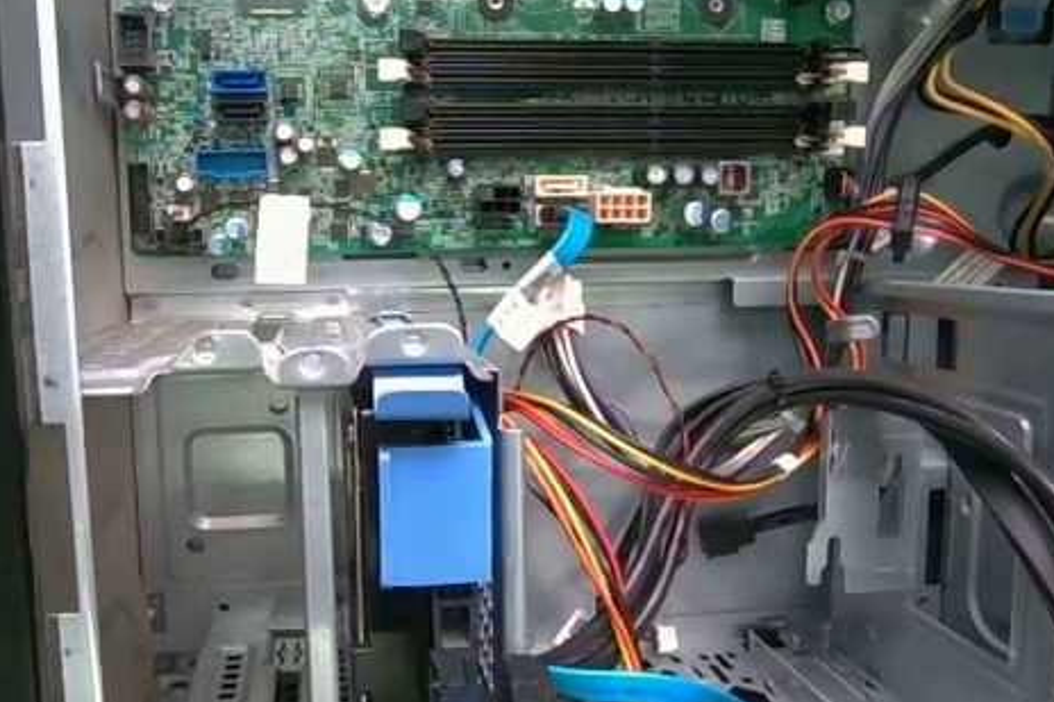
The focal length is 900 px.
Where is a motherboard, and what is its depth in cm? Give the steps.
Position in the image: (432, 14)
Opposite edges: (116, 24), (850, 24)
Apparent span = 850 − 116 = 734 px
True span ≈ 24.4 cm
Distance = focal length × true span ÷ apparent span = 900 × 24.4 ÷ 734 = 29.9 cm
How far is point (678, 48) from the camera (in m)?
0.297
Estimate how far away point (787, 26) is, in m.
0.306
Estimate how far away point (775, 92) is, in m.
0.306
